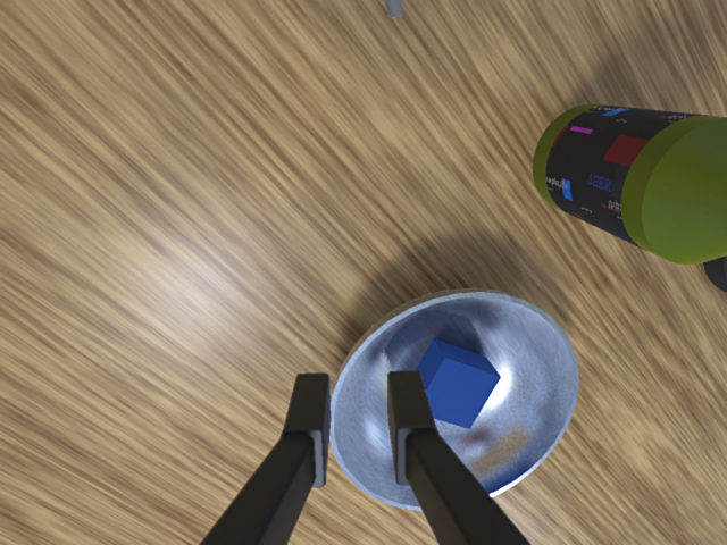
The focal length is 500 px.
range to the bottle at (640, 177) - 8 inches
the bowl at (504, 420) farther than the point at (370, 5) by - 4 inches
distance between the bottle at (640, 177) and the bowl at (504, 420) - 7 inches
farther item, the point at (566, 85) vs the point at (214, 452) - the point at (214, 452)
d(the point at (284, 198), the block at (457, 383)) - 6 inches
